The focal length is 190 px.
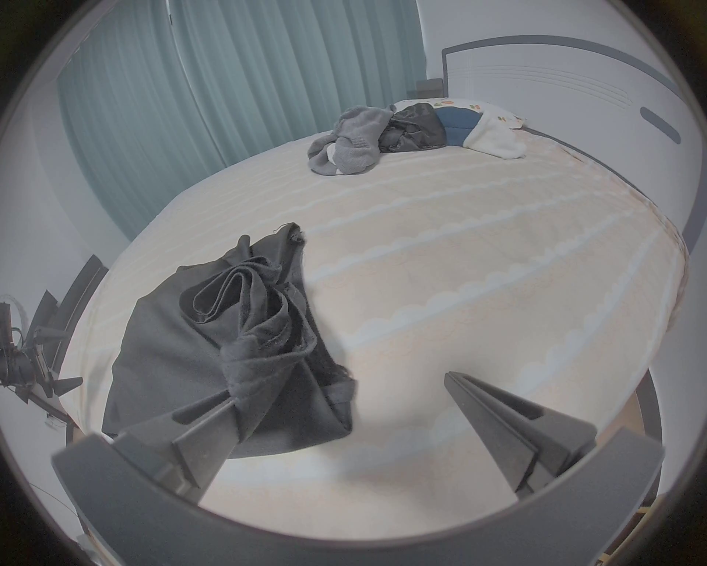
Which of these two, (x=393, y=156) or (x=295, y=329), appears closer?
(x=295, y=329)

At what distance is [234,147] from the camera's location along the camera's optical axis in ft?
3.75

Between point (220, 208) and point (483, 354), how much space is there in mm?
560

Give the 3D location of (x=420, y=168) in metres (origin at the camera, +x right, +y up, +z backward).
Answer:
(0.123, 0.210, -0.305)

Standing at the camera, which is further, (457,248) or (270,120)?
(270,120)

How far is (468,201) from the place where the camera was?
0.711ft

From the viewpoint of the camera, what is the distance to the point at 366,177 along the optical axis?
312 millimetres

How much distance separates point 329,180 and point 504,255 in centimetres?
31.2

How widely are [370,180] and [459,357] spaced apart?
29.6cm

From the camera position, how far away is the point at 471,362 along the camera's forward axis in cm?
10.4

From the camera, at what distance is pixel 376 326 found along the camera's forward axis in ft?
0.45

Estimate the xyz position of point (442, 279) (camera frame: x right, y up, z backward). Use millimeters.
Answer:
(75, 4, -151)

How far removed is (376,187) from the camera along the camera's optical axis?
0.28 m

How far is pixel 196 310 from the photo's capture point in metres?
0.14

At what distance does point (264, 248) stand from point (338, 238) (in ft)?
0.28

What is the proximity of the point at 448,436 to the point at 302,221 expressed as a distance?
272 millimetres

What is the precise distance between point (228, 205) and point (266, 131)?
1.25 metres

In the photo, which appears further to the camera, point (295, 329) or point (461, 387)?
point (295, 329)

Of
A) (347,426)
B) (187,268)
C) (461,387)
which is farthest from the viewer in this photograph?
(187,268)

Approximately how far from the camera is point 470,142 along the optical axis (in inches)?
13.41

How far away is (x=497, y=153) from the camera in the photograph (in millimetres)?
310

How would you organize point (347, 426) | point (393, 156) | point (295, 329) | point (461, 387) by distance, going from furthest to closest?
point (393, 156) > point (295, 329) > point (347, 426) > point (461, 387)

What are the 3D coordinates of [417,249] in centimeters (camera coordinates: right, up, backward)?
(6.3, 3.3, -17.8)
